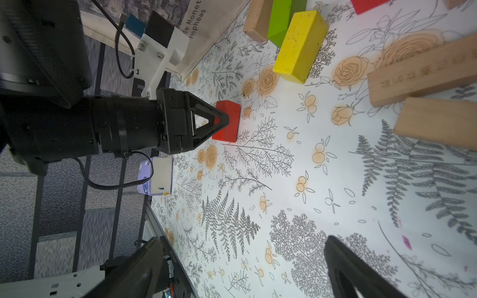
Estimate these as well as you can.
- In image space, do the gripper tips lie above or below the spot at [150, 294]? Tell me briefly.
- In the picture, the gripper tips are above the spot at [150, 294].
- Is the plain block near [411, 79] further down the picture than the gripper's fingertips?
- No.
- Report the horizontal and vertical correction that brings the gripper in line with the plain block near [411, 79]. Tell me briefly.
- Move 12.0 cm to the right and 7.7 cm up.
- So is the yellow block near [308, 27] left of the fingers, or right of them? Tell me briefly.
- From what I can see, right.
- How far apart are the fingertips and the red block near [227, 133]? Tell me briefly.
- 18.7 cm away.
